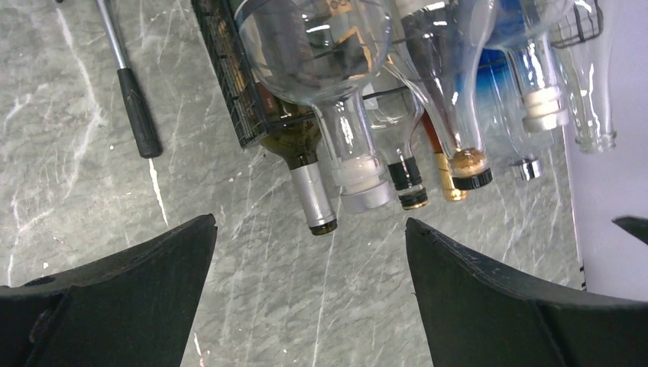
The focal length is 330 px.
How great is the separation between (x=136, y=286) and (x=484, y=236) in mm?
479

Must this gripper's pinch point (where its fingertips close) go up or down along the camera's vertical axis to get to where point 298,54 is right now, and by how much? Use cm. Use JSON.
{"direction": "up", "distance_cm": 8.9}

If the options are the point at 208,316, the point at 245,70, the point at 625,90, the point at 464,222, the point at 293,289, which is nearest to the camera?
the point at 245,70

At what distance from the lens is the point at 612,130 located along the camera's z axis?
321 millimetres

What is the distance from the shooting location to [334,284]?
1.267 ft

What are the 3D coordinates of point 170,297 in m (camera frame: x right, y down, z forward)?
(-0.049, 0.036, 0.106)

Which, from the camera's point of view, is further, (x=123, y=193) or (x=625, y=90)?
(x=625, y=90)

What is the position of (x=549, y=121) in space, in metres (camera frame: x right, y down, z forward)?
(0.189, -0.053, 0.272)

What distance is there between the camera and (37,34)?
0.909ft

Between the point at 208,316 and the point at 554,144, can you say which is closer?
the point at 208,316

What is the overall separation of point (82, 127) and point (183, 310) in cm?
25.8

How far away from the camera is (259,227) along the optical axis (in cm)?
35.2

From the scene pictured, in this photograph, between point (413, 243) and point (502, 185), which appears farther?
point (502, 185)

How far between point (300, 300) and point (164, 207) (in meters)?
0.176

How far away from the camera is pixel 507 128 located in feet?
1.303

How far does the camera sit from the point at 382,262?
410 mm

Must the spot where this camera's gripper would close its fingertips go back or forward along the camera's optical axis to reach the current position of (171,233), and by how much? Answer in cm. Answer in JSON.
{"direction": "back", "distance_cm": 3.3}

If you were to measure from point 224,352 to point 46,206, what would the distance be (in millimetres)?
216

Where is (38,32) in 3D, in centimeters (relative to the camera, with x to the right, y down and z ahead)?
(-24.2, -13.0, 27.7)

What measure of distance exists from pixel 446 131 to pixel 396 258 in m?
0.216

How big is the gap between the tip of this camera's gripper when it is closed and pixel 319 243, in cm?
23.4

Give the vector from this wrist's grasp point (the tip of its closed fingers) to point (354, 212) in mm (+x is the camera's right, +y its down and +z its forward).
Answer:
(26, 0, 63)

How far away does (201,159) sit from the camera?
0.329m

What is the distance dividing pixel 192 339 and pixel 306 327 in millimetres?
121

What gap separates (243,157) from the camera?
34.4 centimetres

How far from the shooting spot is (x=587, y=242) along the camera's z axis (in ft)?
1.935

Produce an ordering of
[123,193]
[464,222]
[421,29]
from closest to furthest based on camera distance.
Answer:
[421,29] → [123,193] → [464,222]
